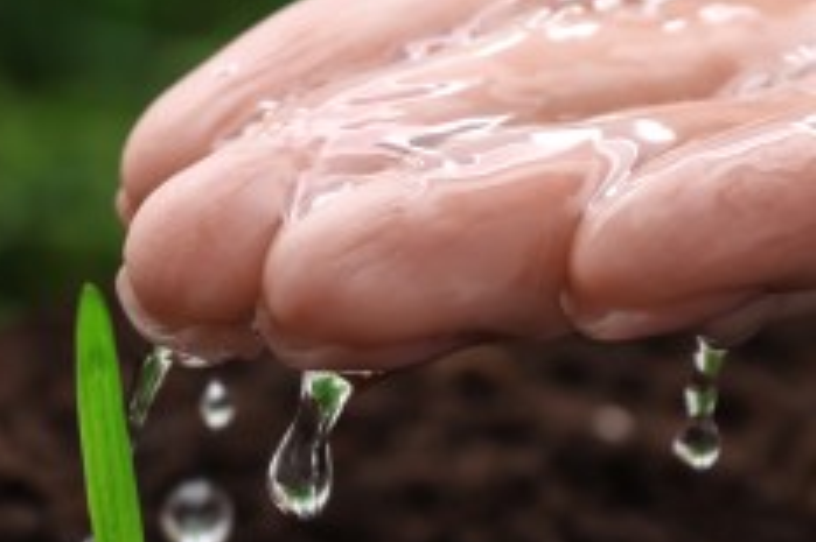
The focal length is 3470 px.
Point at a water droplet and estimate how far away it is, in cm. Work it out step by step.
Pixel: (309, 449)
Endpoints: (292, 512), (327, 375)
Span in the image = √((327 − 292)² + (512 − 375)²) = 141 px
Real span ≈ 1.2 cm
Depth = focal length × real span / span in the image = 3470 × 1.2 / 141 = 29.5 cm
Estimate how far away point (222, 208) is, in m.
0.292
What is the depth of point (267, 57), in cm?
31.9
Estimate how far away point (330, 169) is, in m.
0.297
